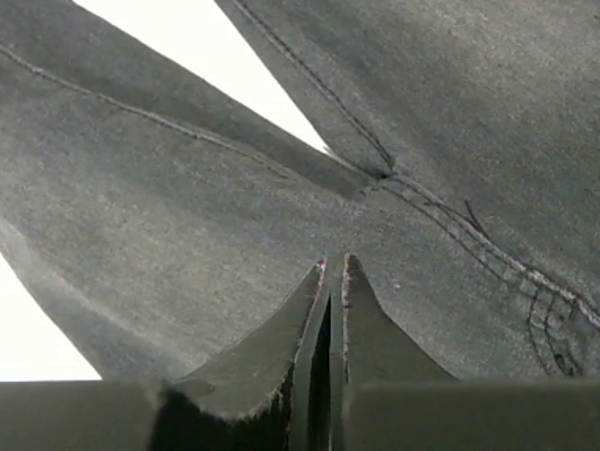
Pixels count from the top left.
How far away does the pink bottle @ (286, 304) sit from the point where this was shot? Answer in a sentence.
No pink bottle in view, so I can't say.

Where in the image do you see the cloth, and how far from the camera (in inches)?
(561, 13), 9.2 inches

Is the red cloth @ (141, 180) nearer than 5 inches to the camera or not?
The camera can't see the red cloth from here.

